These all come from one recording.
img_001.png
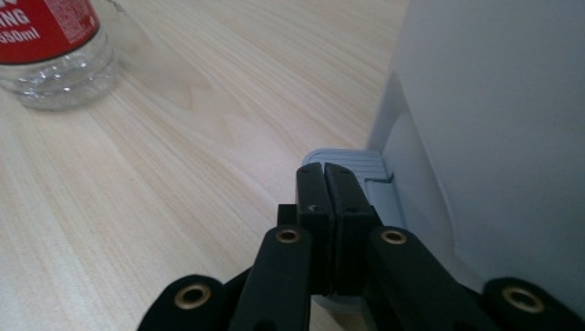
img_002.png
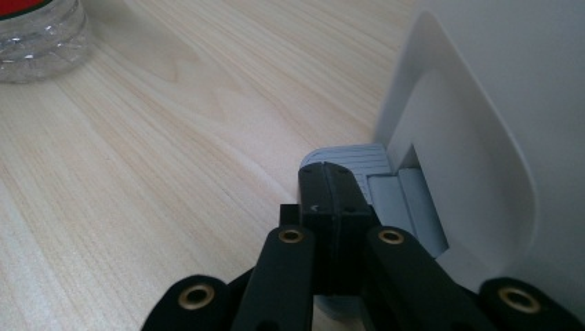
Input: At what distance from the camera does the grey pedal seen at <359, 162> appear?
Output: Around 11.1 cm
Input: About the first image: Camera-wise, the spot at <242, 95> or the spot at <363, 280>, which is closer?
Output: The spot at <363, 280>
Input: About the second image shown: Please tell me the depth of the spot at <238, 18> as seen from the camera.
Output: Around 21.8 cm
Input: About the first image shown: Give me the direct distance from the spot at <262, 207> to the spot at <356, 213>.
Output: Around 8.3 cm
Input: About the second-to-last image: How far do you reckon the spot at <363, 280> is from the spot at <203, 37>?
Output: Around 23.4 cm
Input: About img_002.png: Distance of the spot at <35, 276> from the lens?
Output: Around 10.1 cm
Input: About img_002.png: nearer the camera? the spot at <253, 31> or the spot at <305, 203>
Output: The spot at <305, 203>
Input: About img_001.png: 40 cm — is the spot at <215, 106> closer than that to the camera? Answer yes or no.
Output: Yes
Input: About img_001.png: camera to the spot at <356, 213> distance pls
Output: Around 7.2 cm
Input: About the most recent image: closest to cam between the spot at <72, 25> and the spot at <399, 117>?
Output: The spot at <399, 117>
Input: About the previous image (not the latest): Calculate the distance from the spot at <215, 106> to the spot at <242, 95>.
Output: Around 2.0 cm
